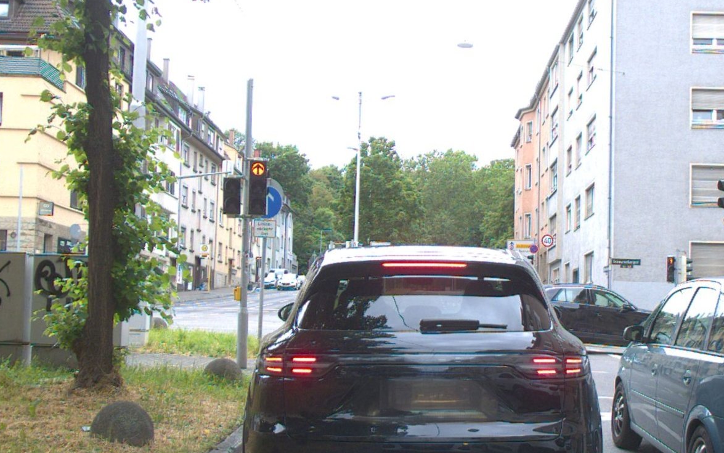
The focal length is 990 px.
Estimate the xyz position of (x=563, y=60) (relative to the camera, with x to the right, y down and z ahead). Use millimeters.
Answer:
(10287, -8116, 50603)

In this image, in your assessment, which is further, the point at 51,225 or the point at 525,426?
the point at 51,225

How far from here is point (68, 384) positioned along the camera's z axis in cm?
1053

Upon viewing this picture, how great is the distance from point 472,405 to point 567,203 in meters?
44.6

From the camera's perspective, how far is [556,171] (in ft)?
177

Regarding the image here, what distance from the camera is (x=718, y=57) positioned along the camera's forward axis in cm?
3597

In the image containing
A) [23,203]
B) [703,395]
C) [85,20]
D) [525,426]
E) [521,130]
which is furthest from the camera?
[521,130]

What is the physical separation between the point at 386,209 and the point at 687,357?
58.0m

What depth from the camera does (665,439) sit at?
24.3 ft

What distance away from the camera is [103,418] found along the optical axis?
894cm

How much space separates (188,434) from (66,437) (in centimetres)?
103

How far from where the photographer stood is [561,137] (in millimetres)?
50263

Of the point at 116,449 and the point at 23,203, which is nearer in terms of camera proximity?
the point at 116,449

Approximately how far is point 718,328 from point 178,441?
14.3ft

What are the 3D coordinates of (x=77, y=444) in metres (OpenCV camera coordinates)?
(-2.13, 1.55, 7.57)

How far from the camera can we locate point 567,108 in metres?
49.1

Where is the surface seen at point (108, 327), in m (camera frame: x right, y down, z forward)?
(-2.52, 0.96, 10.08)

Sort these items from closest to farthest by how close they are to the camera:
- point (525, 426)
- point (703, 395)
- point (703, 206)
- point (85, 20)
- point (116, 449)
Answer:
1. point (525, 426)
2. point (703, 395)
3. point (116, 449)
4. point (85, 20)
5. point (703, 206)

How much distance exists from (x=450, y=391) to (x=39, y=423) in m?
4.84

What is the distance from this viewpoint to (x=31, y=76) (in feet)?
158

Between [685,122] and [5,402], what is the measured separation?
31.0 m

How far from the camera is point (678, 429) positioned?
24.7 feet
